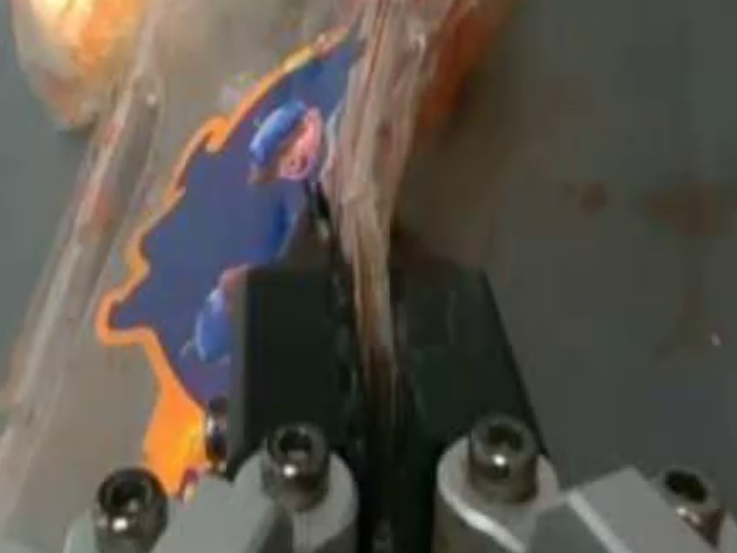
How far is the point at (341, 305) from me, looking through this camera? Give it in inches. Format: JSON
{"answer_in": 4.4}
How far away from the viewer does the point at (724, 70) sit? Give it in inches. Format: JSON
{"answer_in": 5.6}
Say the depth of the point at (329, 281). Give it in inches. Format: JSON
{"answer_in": 4.5}
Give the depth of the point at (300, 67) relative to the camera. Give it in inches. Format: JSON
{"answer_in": 6.4}
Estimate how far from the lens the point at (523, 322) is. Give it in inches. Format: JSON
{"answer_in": 5.5}
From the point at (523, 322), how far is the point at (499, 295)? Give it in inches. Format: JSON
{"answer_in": 0.3}
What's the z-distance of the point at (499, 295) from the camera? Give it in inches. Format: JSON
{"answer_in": 5.7}
